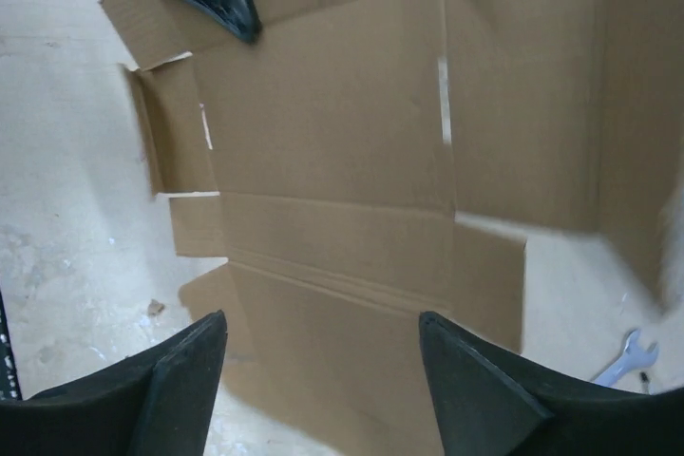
the wrench left-right offset from the fingertips (cm; count right as positive) = +30.9
the box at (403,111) left-right offset from the fingertips (cm; count right as positive) = +3.4
fingertip approach distance the box (cm) = 7.5
forward gap from fingertips along the tool axis to the wrench (cm) = 10.6
